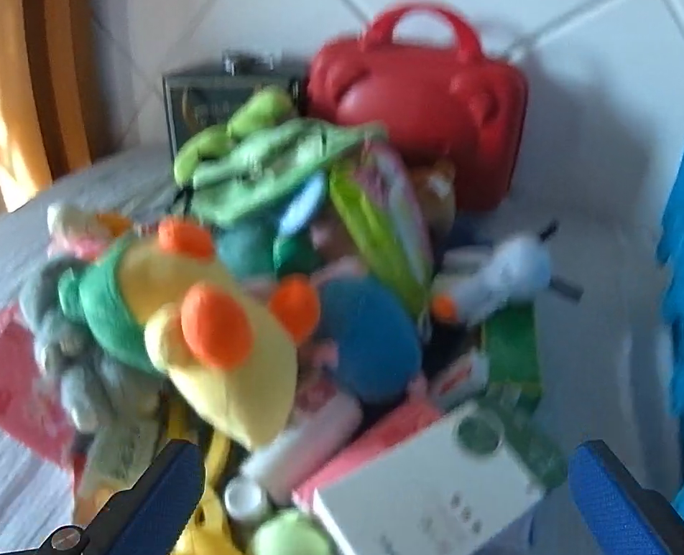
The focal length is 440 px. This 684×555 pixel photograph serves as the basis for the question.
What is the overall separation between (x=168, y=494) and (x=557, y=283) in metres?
0.380

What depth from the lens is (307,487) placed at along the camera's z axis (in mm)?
252

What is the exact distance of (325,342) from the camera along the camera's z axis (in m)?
0.311

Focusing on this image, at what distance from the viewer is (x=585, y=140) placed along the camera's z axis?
59.7cm

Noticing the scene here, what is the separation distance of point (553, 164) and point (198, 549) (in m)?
0.694

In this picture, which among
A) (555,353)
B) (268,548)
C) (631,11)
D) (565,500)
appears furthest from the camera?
(631,11)

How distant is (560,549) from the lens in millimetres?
246

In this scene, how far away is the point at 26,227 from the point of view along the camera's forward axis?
0.628 metres

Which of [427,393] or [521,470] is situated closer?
[521,470]

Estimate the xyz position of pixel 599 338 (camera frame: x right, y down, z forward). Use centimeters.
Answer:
(27.1, 6.1, 40.9)

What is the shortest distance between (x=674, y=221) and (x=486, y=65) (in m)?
0.289

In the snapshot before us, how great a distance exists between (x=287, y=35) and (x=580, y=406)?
2.293 ft

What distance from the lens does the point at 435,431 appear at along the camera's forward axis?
0.237 metres

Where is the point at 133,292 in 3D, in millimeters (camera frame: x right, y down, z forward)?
(-129, 7, 253)

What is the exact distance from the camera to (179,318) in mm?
223

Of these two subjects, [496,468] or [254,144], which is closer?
[496,468]

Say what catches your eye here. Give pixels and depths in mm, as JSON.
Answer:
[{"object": "white box", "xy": [431, 513], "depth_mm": 203}, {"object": "red case", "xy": [424, 104], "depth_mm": 508}]

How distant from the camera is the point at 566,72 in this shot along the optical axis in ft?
1.817
